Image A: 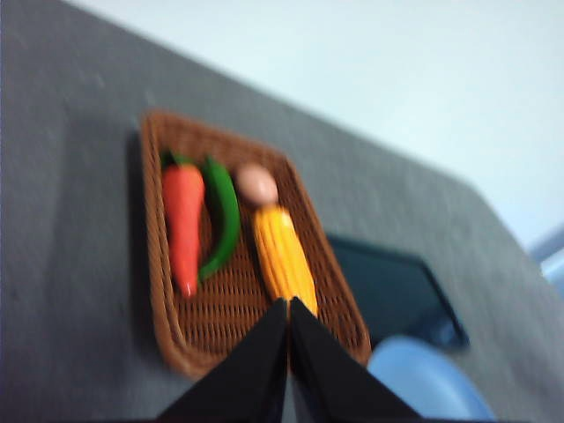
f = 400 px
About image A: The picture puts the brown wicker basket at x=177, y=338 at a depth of 10.3 inches.
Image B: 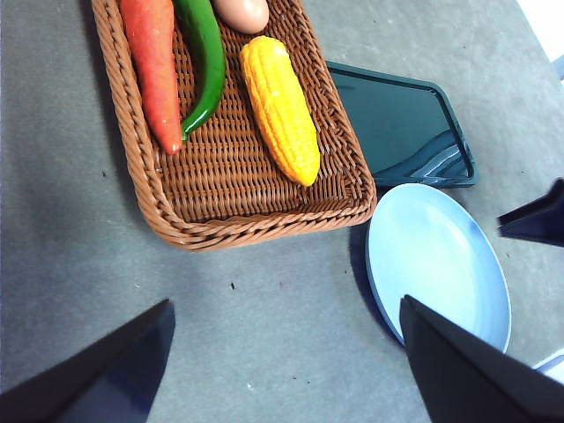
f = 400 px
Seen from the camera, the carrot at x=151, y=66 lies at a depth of 11.9 inches.
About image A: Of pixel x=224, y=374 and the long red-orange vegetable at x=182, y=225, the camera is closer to pixel x=224, y=374.
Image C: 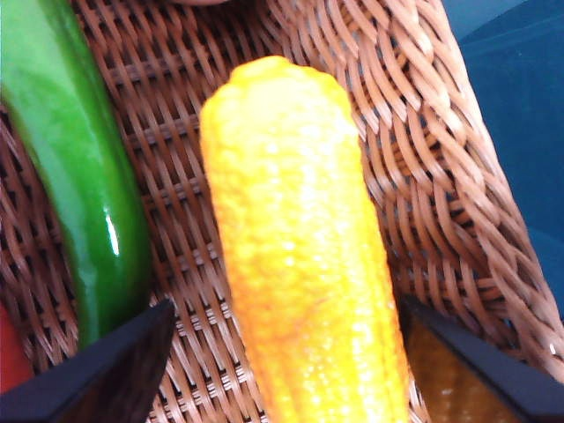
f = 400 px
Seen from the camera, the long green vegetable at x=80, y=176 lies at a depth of 4.4 inches.
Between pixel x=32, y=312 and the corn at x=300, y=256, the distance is 3.7 inches.
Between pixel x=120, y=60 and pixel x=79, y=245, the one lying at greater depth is pixel x=120, y=60.
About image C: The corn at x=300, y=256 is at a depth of 3.8 inches.
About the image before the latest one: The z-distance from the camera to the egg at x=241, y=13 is 15.1 inches.
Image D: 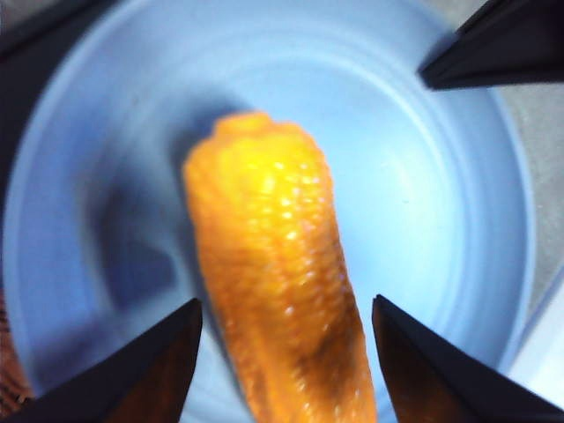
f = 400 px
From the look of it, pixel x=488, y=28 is 6.6 inches from the camera.
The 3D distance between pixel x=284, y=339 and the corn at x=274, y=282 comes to 0.7 inches.
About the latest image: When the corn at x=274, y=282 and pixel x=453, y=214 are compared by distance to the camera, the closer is the corn at x=274, y=282.
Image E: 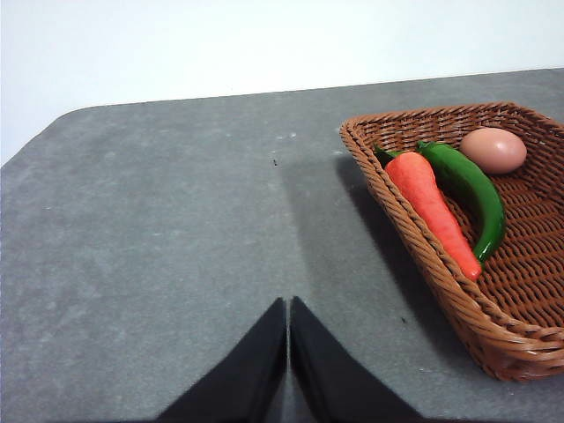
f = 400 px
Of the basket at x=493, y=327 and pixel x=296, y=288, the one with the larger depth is pixel x=296, y=288.
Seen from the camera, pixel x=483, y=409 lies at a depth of 8.5 inches.
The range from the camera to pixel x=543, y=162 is 14.5 inches.
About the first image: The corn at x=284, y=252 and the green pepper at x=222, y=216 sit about 3.0 inches from each other.
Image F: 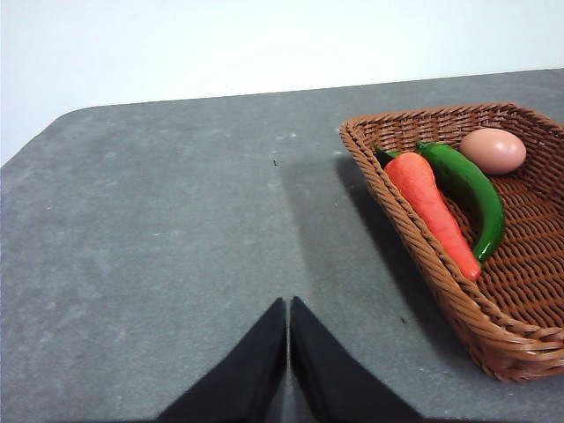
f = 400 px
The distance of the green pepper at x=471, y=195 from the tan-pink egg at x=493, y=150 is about 3.0 inches.
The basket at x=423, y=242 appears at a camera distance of 9.3 inches.
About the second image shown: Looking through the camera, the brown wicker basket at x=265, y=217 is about 11.6 inches away.
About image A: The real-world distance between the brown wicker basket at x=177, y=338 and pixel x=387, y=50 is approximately 29.4 inches.
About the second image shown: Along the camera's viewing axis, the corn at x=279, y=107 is 13.4 inches out.
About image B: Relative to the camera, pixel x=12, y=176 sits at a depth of 10.4 inches.
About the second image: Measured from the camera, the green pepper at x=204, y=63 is 13.5 inches away.
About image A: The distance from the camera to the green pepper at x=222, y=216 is 16.3 inches.
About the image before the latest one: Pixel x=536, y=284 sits 10.7 inches from the camera.
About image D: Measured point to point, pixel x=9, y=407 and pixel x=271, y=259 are 4.8 inches apart.
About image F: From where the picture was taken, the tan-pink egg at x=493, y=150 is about 15.0 inches away.
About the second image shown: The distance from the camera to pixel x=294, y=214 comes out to 11.5 inches.
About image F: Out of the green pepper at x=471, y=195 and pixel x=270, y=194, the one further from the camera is pixel x=270, y=194.
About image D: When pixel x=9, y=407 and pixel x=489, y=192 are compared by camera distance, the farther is pixel x=489, y=192.
